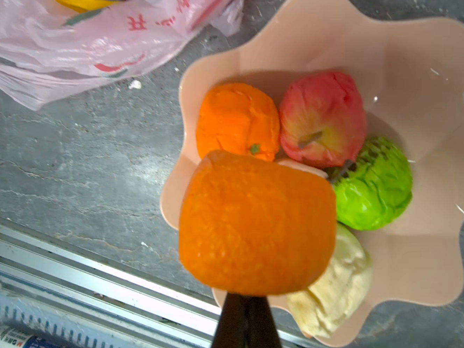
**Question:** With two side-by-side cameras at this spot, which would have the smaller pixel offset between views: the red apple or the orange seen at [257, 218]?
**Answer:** the red apple

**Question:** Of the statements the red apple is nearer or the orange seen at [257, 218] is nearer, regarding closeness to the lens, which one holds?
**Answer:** the orange is nearer

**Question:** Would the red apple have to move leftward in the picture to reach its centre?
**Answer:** yes

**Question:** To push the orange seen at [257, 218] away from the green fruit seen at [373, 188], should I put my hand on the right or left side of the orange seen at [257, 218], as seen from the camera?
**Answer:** right

